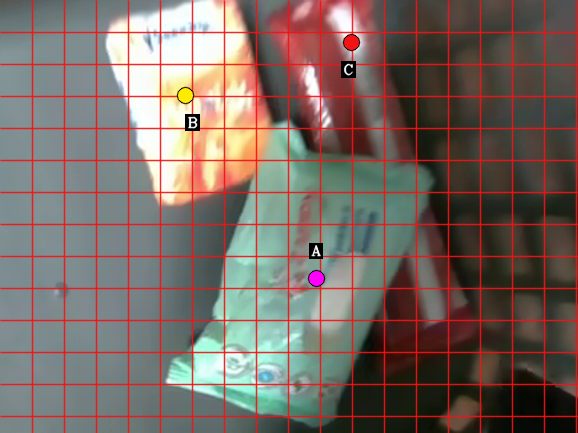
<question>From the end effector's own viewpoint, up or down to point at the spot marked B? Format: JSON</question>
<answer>{"answer": "up"}</answer>
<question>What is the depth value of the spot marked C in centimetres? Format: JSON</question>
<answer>{"answer_cm": 25.1}</answer>
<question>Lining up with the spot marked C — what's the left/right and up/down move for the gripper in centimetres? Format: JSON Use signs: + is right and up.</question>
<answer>{"right_cm": 5.7, "up_cm": 2.4}</answer>
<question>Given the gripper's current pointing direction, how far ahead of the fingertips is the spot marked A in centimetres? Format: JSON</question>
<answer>{"answer_cm": 12.3}</answer>
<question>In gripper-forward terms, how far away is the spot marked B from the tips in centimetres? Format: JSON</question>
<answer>{"answer_cm": 14.4}</answer>
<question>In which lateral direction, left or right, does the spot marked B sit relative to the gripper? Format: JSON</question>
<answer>{"answer": "left"}</answer>
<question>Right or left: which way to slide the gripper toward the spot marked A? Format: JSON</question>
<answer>{"answer": "right"}</answer>
